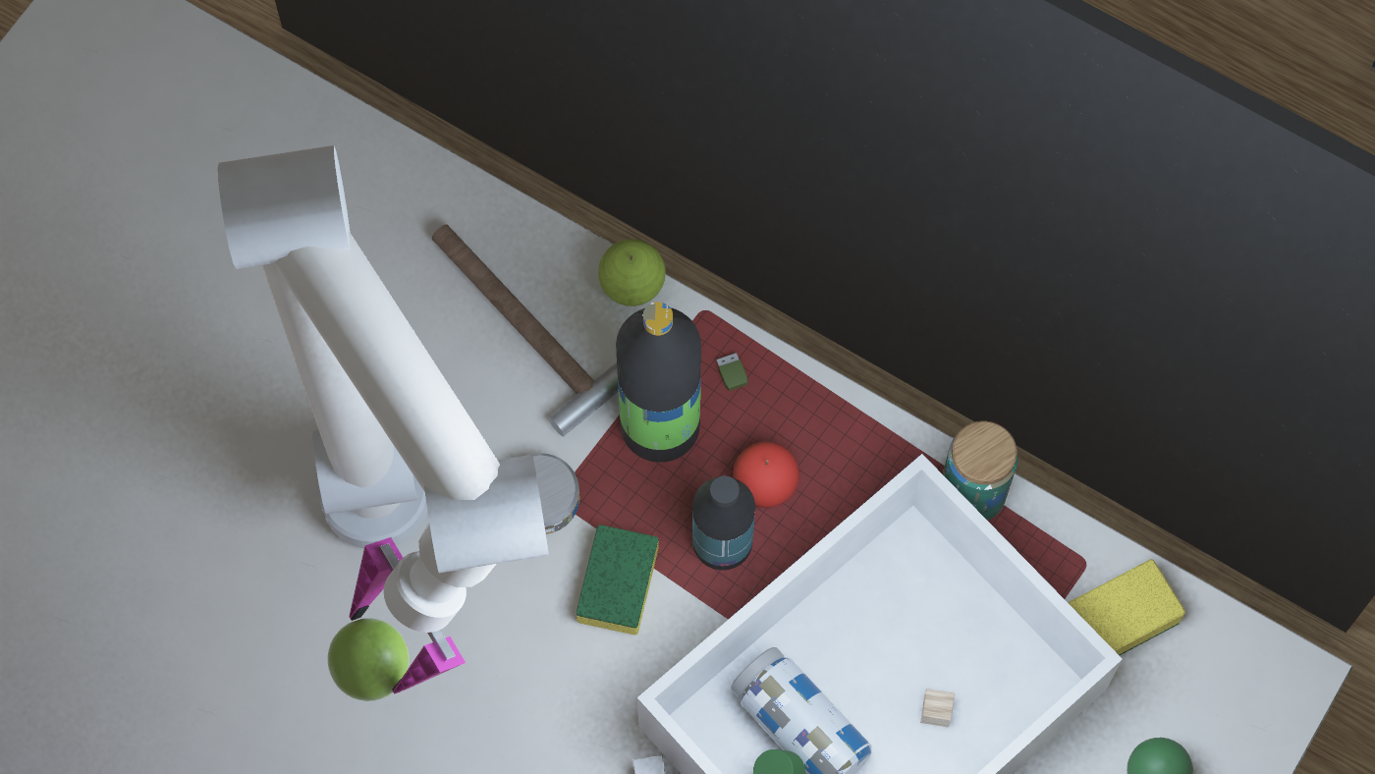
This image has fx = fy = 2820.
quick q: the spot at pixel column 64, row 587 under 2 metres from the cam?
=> No
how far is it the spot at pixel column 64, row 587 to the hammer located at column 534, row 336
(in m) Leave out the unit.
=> 0.58
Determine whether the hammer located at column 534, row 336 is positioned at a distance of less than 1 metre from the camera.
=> No
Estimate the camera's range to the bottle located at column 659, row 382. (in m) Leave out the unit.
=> 2.88
